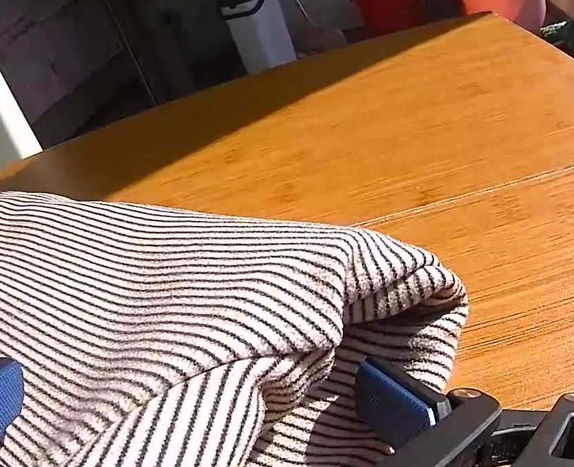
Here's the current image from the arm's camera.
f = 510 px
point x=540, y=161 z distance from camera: 23.4 centimetres
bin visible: 1
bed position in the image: Not in the image
